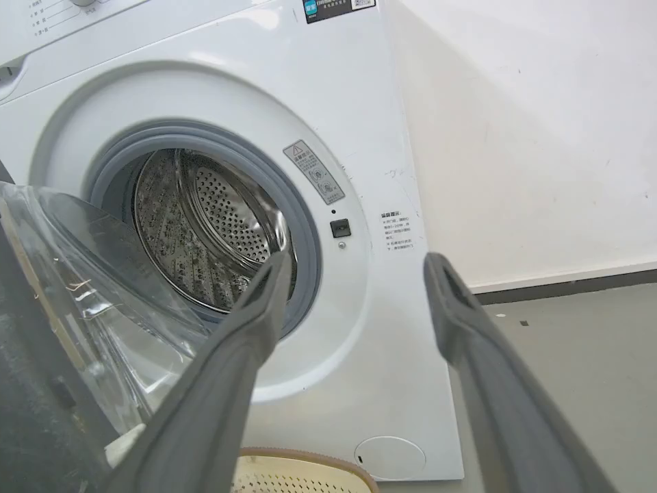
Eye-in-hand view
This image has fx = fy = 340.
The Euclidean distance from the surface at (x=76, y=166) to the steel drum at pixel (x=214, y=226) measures 395mm.
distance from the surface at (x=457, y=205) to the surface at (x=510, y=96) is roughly 266mm
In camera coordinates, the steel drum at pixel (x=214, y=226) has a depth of 828mm.
